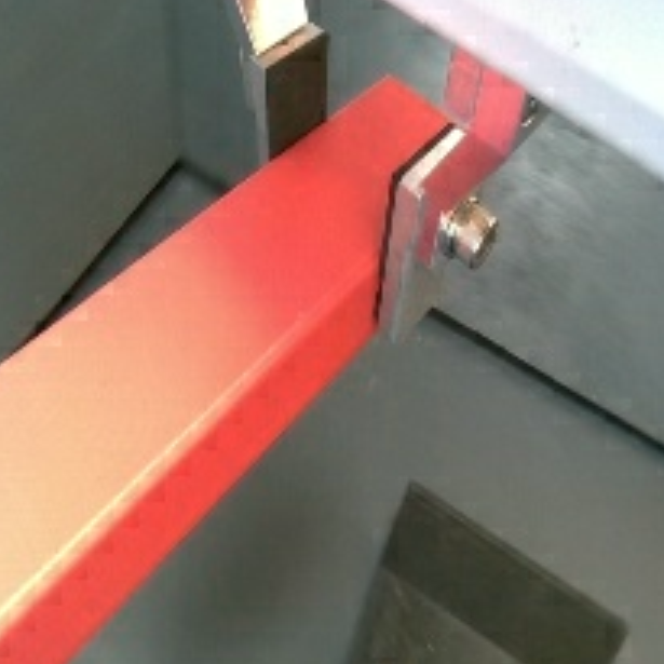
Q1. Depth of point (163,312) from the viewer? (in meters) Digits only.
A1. 0.128

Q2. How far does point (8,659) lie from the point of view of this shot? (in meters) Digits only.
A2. 0.093

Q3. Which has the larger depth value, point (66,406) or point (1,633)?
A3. point (66,406)

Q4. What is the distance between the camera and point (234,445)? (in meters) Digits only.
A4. 0.124

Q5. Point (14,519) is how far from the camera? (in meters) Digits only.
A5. 0.099

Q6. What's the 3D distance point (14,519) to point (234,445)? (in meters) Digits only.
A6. 0.048

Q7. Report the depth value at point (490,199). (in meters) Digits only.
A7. 0.360

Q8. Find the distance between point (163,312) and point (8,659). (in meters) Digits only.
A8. 0.065

